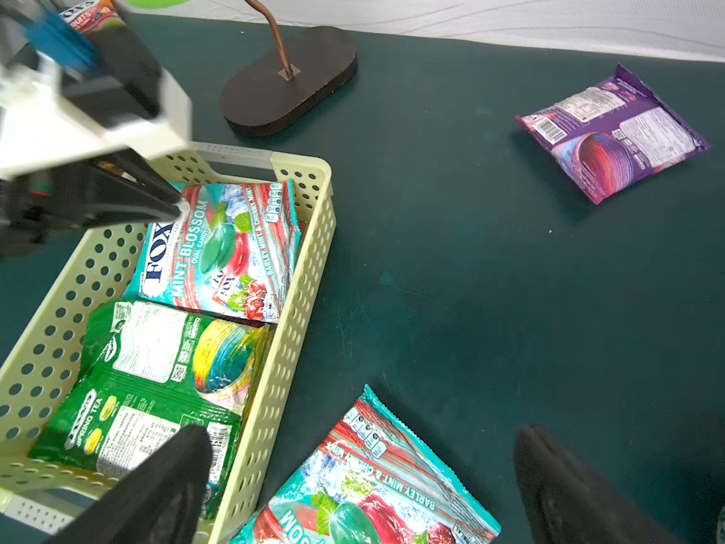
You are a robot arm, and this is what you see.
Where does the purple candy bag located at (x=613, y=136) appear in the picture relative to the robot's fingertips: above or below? above
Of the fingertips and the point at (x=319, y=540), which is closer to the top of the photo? the fingertips
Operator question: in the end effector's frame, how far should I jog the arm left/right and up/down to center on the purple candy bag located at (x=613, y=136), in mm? right by 289; up by 46
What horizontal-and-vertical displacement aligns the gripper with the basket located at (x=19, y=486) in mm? left by 235; down by 140
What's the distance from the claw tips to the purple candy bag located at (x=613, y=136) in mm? 437
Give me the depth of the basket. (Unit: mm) 221
